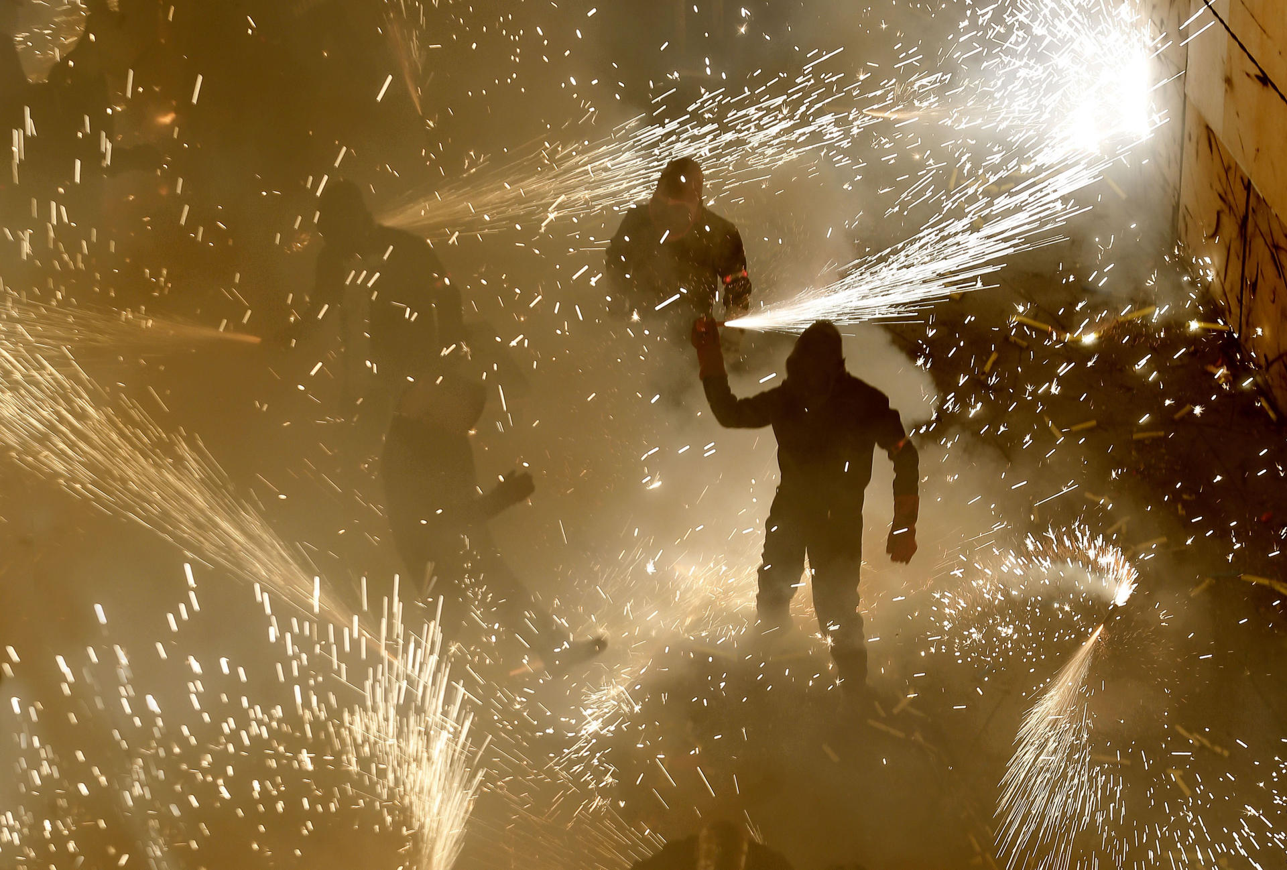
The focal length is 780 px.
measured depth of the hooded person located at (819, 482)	3.57 metres
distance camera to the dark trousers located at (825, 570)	3.56 metres
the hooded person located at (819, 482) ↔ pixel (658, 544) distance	0.79 metres
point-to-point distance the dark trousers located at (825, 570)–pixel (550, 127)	2.43 metres
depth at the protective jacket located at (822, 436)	3.58 metres
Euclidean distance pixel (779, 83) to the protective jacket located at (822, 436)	1.67 metres
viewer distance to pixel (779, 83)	3.67 metres
